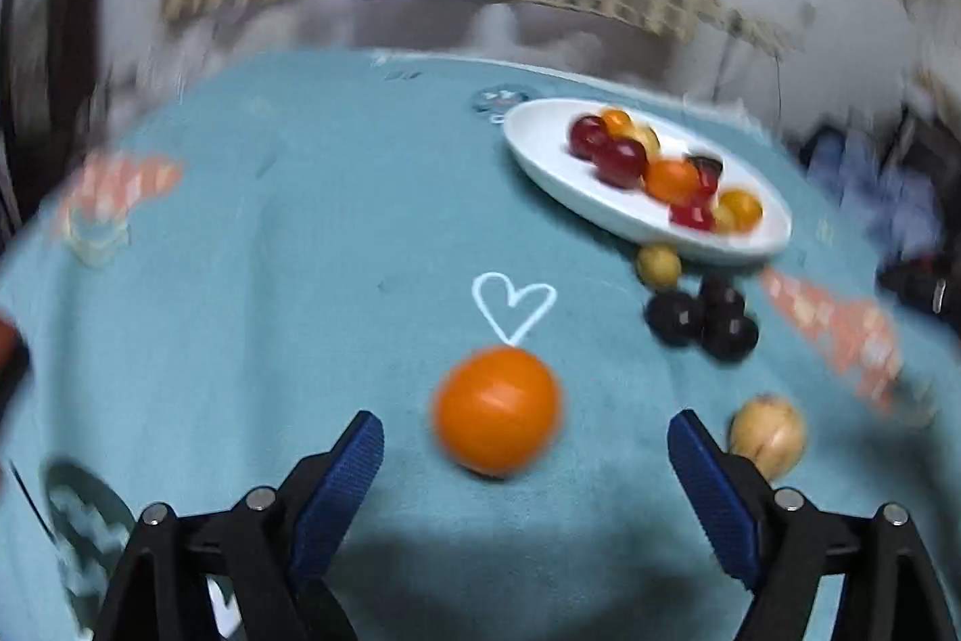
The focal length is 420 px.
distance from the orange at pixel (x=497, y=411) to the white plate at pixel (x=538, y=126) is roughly 29.4cm
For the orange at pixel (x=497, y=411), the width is 4.2cm.
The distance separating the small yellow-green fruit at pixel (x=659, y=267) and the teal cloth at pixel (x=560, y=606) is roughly 18.3cm.
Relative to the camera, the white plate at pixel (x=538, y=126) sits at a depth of 34.8cm.
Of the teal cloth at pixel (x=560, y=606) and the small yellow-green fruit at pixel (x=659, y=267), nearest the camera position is the teal cloth.
